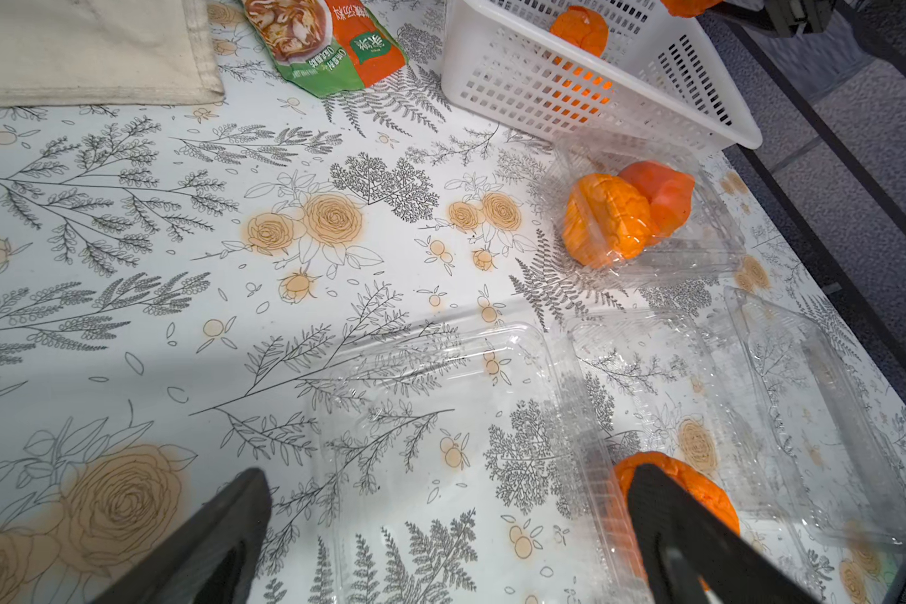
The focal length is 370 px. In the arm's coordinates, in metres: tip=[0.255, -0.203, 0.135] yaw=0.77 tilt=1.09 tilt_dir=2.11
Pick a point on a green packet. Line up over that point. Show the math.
Green packet: at (331, 47)
Where the gripper would land: (352, 504)
Error right in the picture ≈ -0.065 m
Error up in the picture ≈ 0.318 m
Picture right, in the arm's axes = (cos(yaw), sin(yaw)) = (cos(0.77), sin(0.77)) = (0.718, 0.696)
Picture up, in the arm's axes = (-sin(yaw), cos(yaw)) = (-0.696, 0.718)
Move = error right * picture right + error up * picture up = -0.065 * (0.718, 0.696) + 0.318 * (-0.696, 0.718) = (-0.268, 0.183) m
New position = tip + move = (0.255, -0.203) + (-0.268, 0.183) = (-0.013, -0.020) m
Distance to move = sqrt((-0.268)^2 + 0.183^2) = 0.325 m
Lined up to begin with (within 0.02 m)? 0.325 >= 0.02, so no
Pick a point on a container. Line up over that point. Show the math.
Container: at (500, 82)
Where the gripper would land: (352, 504)
Error right in the picture ≈ 0.081 m
Error up in the picture ≈ 0.305 m
Picture right, in the arm's axes = (cos(yaw), sin(yaw)) = (cos(0.77), sin(0.77)) = (0.718, 0.696)
Picture up, in the arm's axes = (-sin(yaw), cos(yaw)) = (-0.696, 0.718)
Move = error right * picture right + error up * picture up = 0.081 * (0.718, 0.696) + 0.305 * (-0.696, 0.718) = (-0.154, 0.275) m
New position = tip + move = (0.255, -0.203) + (-0.154, 0.275) = (0.101, 0.072) m
Distance to move = sqrt((-0.154)^2 + 0.275^2) = 0.315 m
Lined up to begin with (within 0.02 m)? 0.315 >= 0.02, so no
